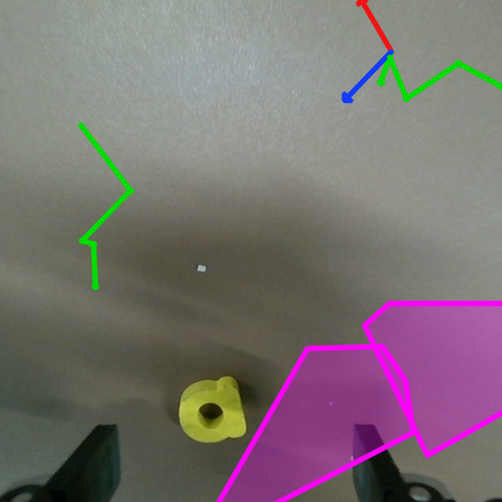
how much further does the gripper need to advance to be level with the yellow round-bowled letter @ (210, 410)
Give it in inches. Around 0.5 inches
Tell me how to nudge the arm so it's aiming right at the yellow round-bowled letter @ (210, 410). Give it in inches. 0.5 inches left and 0.2 inches up
